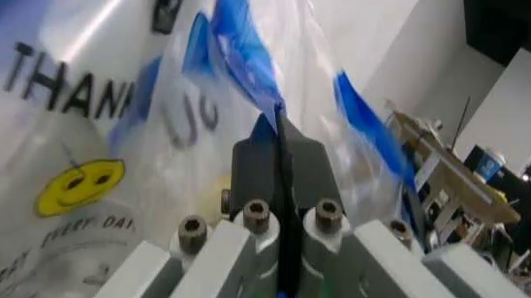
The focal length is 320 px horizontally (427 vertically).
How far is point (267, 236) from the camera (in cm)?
8.6
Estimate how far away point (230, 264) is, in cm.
7.0
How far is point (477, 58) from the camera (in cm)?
508.8
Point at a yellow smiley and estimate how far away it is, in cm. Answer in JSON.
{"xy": [79, 185], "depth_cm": 31.4}
